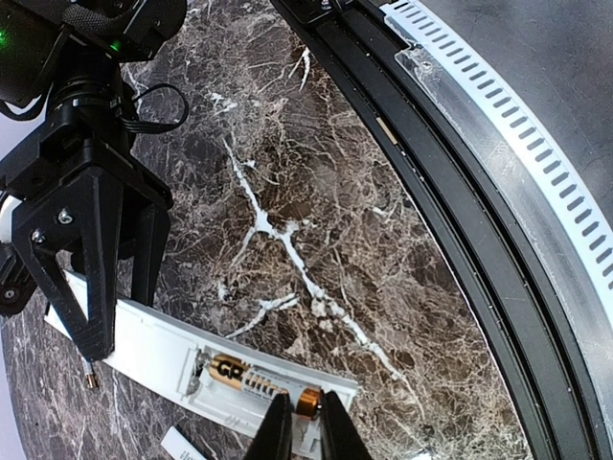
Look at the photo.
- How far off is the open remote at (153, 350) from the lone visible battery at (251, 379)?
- 1.6 in
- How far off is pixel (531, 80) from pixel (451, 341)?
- 8.7 in
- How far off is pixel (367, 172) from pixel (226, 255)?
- 5.3 in
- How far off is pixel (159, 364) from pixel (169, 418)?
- 7.8 in
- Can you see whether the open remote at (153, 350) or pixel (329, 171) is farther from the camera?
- Pixel (329, 171)
